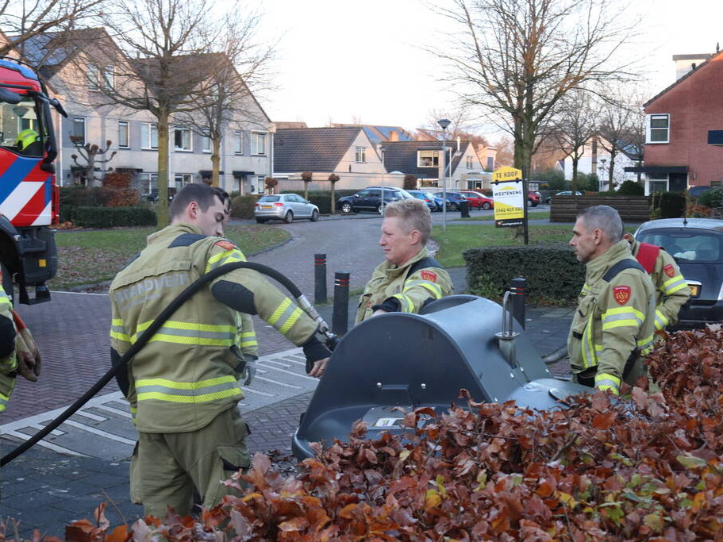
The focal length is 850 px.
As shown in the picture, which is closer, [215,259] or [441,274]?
[215,259]

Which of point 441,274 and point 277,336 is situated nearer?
point 441,274

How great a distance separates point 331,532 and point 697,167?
147ft

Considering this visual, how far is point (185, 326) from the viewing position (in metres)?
3.22

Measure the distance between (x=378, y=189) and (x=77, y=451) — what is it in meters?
39.7

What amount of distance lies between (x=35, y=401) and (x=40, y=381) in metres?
0.80

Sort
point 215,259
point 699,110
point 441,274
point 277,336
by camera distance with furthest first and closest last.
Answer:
point 699,110 > point 277,336 > point 441,274 > point 215,259

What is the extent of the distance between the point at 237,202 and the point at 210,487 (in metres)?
37.0

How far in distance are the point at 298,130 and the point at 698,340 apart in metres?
64.3

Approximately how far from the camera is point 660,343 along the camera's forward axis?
455cm

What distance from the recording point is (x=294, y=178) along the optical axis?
6116 centimetres

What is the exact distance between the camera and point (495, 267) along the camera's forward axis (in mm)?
13100

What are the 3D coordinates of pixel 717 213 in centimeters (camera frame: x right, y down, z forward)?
(838, -136, 2010)

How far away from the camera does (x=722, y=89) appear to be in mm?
42285

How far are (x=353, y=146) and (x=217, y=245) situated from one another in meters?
62.2

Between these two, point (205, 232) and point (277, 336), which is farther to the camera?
point (277, 336)

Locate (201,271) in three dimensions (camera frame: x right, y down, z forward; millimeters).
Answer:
(-611, 0, 3230)

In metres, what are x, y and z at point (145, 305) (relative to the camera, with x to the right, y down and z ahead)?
(-0.84, 0.14, 3.27)

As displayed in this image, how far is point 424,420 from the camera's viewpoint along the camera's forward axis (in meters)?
2.79

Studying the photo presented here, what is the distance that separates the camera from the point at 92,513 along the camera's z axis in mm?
4828

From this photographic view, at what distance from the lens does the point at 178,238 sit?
130 inches

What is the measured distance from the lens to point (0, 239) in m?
8.76

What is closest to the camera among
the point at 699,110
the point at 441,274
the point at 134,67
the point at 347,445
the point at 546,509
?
the point at 546,509
